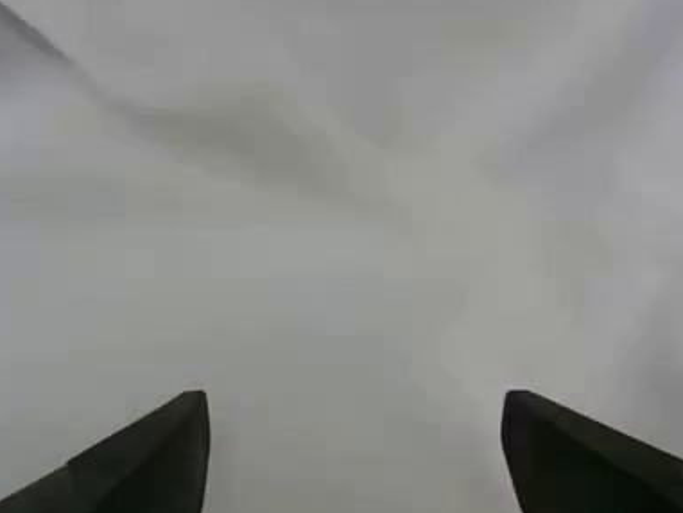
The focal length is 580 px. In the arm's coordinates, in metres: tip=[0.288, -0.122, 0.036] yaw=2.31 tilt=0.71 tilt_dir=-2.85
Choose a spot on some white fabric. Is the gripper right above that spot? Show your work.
White fabric: at (371, 207)
Spot straight below the gripper: (280, 440)
Error right in the image ≈ 0.027 m
Error up in the image ≈ 0.069 m
Image right, in the arm's axes = (cos(yaw), sin(yaw)) = (cos(2.31), sin(2.31)) = (-0.674, 0.739)
Image up, in the arm's axes = (-sin(yaw), cos(yaw)) = (-0.739, -0.674)
Move = error right × image right + error up × image up = 0.027 × (-0.674, 0.739) + 0.069 × (-0.739, -0.674) = (-0.069, -0.027) m
New position = tip + move = (0.288, -0.122) + (-0.069, -0.027) = (0.219, -0.149) m
Distance to move = √((-0.069)² + (-0.027)²) = 0.074 m
Lined up (within 0.02 m)? 0.074 ≥ 0.02, so no
